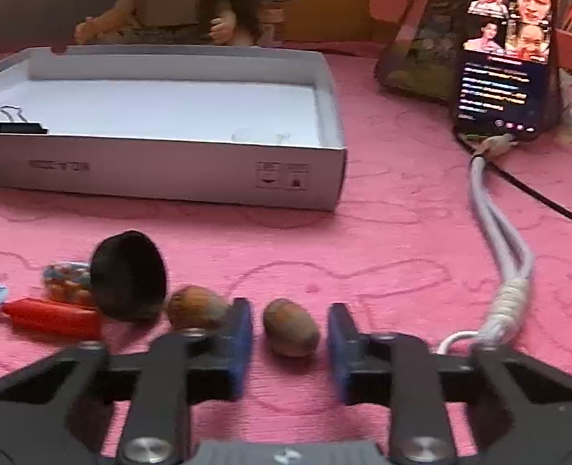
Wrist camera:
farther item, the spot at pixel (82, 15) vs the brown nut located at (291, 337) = spot at pixel (82, 15)
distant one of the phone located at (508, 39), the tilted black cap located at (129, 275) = phone
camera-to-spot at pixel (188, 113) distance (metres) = 0.356
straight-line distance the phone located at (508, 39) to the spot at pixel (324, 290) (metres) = 0.277
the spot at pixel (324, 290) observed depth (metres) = 0.200
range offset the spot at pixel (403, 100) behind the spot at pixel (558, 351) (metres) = 0.255
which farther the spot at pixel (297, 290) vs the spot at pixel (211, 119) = spot at pixel (211, 119)
